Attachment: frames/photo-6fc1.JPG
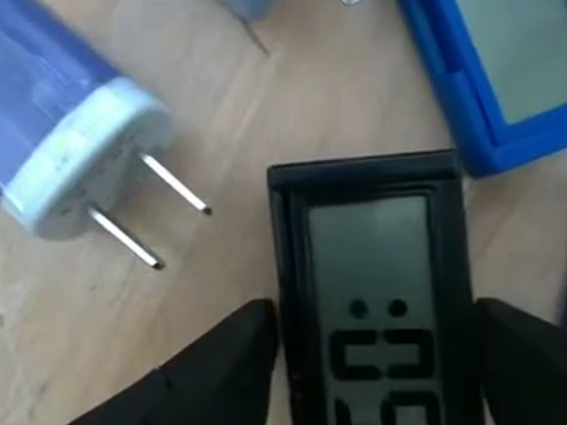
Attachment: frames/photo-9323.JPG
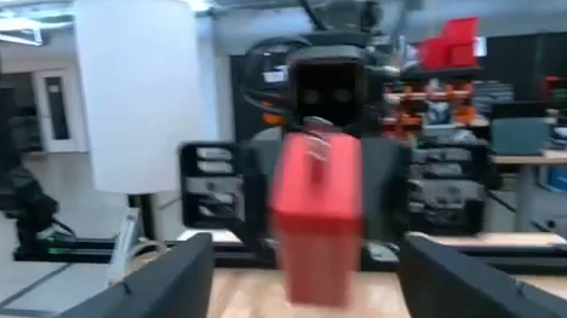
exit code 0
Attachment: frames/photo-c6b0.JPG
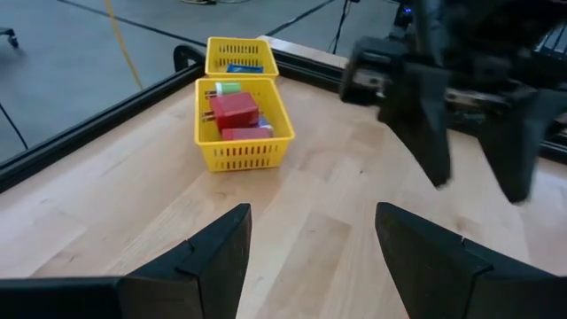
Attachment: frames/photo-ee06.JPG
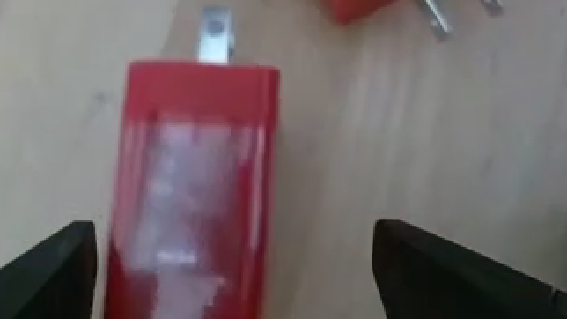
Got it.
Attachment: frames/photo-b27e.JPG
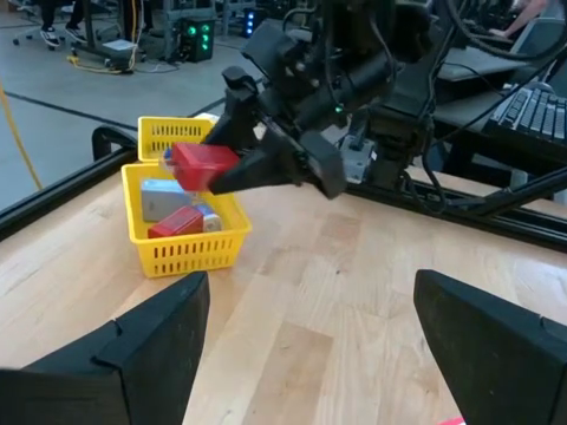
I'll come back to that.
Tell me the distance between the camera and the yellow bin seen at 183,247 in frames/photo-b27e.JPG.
It's roughly 14 inches from the lens.
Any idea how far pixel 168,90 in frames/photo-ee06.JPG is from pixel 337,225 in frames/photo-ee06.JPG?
That's roughly 2 inches.
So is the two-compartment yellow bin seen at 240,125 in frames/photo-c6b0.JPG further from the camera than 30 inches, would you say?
nope
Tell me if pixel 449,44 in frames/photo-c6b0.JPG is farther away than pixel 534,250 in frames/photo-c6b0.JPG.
nope
